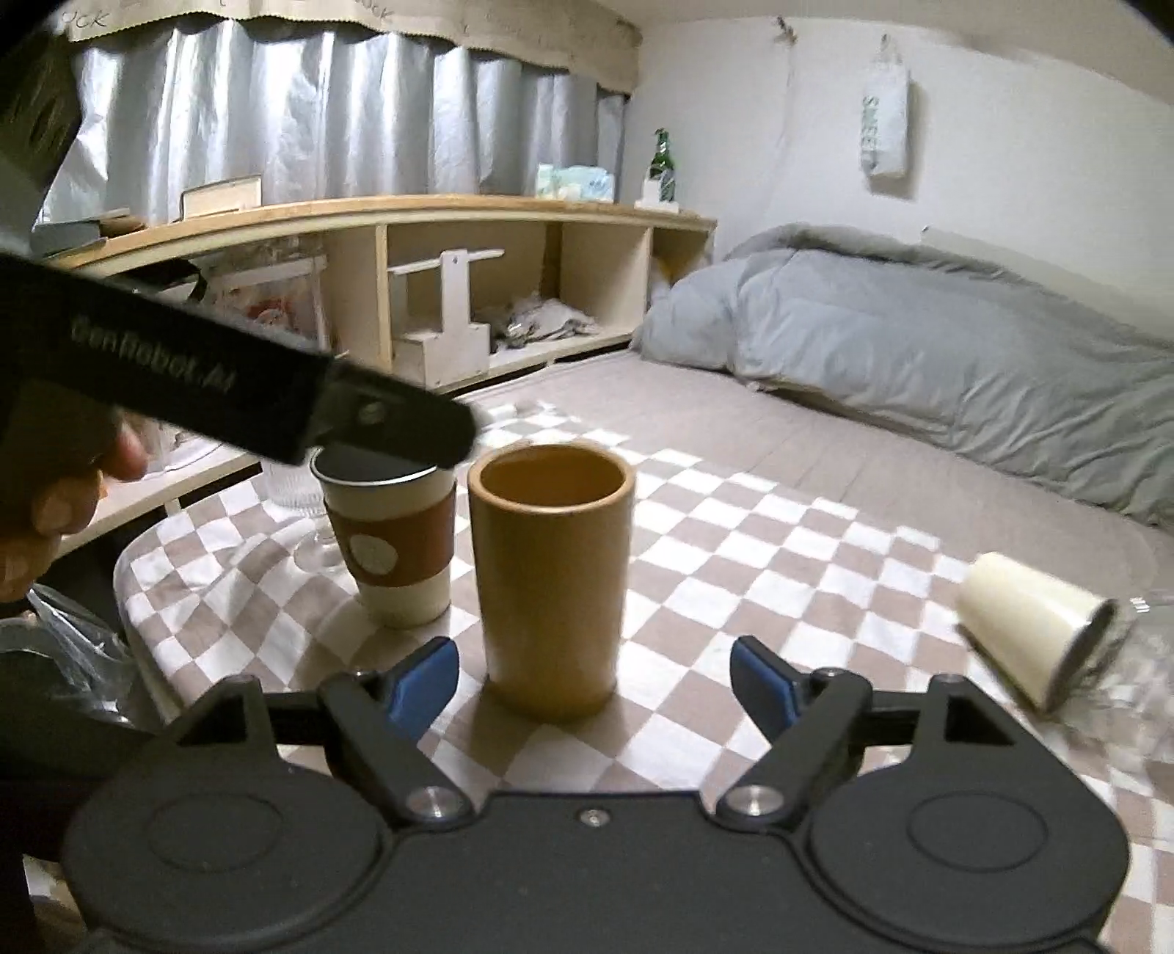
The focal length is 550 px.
Give me the range from the camera to the checkered cloth. (Unit: metres)

0.396

In the real world, how wide is the tall brown cup (metres)?

0.065

Next, the distance between the grey duvet @ (955, 352) and the tall brown cup @ (532, 594). (Unit: metres)

0.974

How much length does the tall brown cup have (metres)?

0.136

Which is closer to the camera if you compare the grey duvet and the tall brown cup?

tall brown cup

